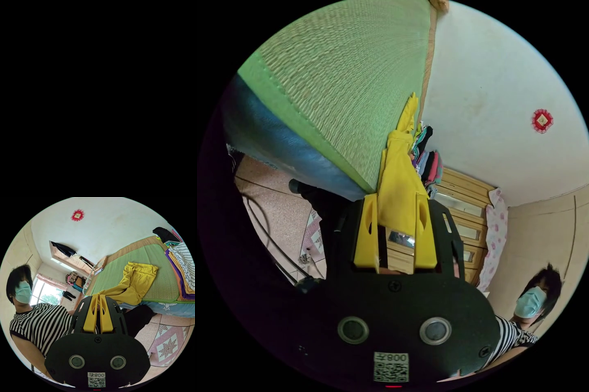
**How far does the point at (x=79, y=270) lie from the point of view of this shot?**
approx. 2.26m

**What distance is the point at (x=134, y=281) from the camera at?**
approx. 0.43m

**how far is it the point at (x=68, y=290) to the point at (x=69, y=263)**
approx. 1.53m

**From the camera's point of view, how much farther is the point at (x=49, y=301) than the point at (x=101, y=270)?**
approx. 1.52m

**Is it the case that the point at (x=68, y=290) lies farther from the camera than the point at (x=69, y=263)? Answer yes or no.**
yes

